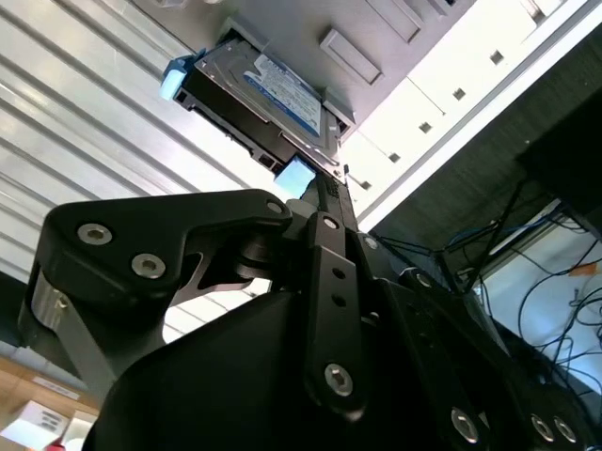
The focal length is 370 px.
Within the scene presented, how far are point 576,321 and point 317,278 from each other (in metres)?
1.671

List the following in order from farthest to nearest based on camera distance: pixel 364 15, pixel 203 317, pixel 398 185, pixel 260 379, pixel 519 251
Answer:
1. pixel 519 251
2. pixel 203 317
3. pixel 398 185
4. pixel 364 15
5. pixel 260 379

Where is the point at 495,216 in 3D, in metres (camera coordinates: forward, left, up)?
(1.294, -0.682, 0.021)

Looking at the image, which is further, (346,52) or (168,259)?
(346,52)

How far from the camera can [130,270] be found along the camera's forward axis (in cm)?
7.3

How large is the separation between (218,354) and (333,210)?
3.34 inches

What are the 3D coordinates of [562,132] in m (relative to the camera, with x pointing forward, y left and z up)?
(1.095, -0.779, 0.267)

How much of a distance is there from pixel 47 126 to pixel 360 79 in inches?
11.91

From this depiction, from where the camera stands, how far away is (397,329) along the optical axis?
8.8cm

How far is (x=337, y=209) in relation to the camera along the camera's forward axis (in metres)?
0.147

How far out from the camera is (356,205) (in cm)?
39.4

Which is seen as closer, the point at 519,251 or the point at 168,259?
the point at 168,259

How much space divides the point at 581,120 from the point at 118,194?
1234 millimetres

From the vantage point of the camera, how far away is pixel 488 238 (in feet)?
4.176

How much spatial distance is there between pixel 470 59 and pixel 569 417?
30.3cm

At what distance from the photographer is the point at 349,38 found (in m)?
0.299

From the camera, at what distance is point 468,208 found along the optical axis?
1284 mm

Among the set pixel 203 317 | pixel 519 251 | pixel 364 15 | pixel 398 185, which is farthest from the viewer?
pixel 519 251

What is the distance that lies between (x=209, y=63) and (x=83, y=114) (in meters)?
0.228

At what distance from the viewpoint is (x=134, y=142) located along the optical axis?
1.200 feet

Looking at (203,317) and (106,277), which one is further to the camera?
(203,317)

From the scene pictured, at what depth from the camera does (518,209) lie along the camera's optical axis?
125.5 centimetres

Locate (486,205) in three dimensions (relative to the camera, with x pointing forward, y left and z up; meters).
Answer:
(1.275, -0.643, 0.059)
